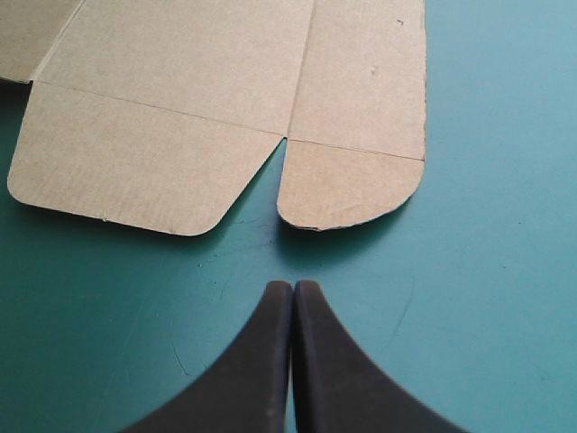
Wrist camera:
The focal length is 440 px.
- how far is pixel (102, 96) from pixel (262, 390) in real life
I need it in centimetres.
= 31
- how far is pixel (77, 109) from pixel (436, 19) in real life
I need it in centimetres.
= 31
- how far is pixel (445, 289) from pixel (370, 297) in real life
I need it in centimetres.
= 5
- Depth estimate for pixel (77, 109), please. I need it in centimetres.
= 32
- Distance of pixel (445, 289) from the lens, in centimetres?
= 26
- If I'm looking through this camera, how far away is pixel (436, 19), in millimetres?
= 402
